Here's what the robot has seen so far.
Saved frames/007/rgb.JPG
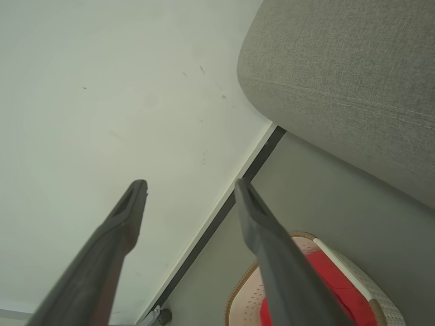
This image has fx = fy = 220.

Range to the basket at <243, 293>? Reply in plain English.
Somewhere near 48.3 centimeters.

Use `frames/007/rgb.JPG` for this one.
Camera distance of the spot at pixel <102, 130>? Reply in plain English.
Around 57.7 centimeters.

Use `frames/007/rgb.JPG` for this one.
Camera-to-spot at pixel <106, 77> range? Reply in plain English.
Maybe 52.8 centimeters.

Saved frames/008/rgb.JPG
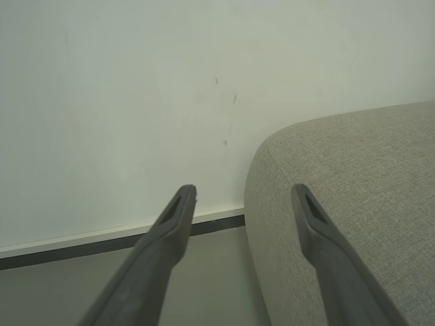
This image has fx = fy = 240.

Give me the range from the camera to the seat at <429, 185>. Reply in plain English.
It's about 17.2 centimeters away.

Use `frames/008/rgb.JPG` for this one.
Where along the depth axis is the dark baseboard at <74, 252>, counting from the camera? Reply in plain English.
It's 60.3 centimeters away.

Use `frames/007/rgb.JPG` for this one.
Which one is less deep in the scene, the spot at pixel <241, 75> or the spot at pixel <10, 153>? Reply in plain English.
The spot at pixel <241, 75> is closer to the camera.

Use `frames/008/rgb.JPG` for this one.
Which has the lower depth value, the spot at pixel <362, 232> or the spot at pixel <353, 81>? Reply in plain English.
The spot at pixel <362, 232> is the nearer one.

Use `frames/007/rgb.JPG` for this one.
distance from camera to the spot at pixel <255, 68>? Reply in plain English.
Its depth is about 38.7 centimeters.

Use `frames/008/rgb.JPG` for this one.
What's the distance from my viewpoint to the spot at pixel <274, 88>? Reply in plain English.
Roughly 46.4 centimeters from the viewpoint.

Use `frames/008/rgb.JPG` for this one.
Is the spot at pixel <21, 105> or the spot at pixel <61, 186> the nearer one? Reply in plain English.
Looks like the spot at pixel <21, 105>.

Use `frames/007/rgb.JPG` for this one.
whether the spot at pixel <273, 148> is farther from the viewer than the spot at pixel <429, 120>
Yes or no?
Yes

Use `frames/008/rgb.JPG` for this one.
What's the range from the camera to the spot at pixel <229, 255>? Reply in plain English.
Estimated at 54.4 centimeters.

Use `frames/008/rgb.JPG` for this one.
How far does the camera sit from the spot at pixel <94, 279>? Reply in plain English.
54.3 centimeters.

